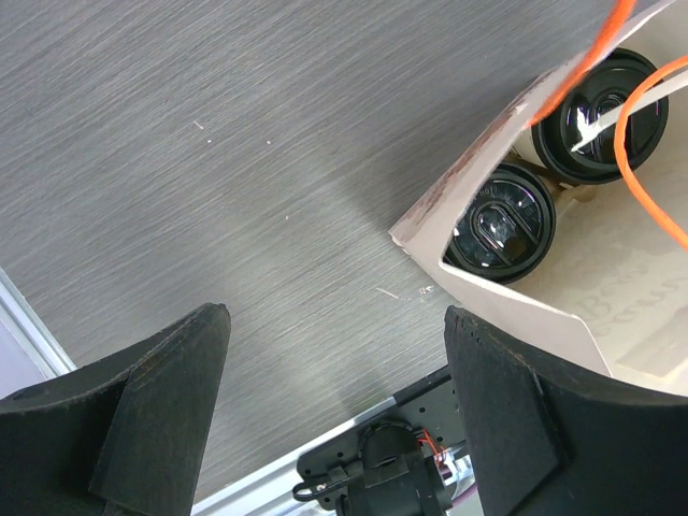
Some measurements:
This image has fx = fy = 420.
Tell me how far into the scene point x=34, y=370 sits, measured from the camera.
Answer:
0.461m.
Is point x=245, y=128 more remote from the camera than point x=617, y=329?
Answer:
Yes.
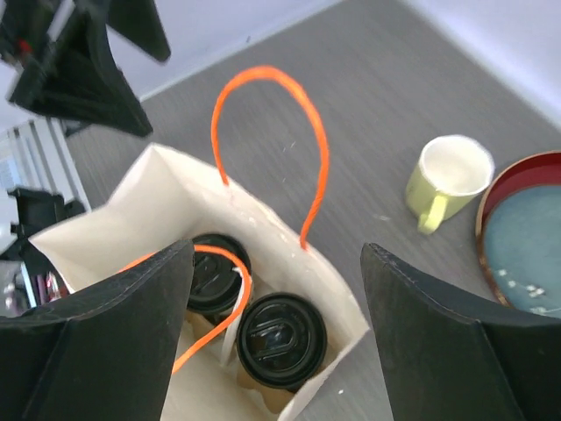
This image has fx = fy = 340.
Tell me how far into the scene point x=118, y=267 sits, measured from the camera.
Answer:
0.298m.
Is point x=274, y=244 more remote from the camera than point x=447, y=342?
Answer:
Yes.
